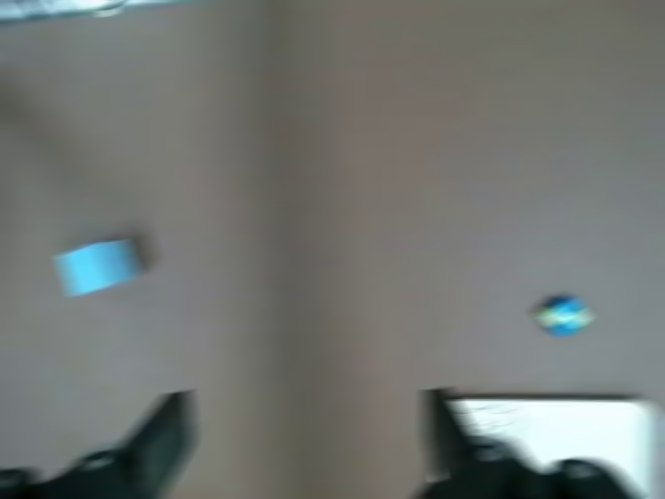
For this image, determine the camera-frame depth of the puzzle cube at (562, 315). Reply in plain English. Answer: Roughly 54.6 cm from the viewpoint.
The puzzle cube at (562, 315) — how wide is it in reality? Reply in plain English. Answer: That'd be about 5.0 cm.
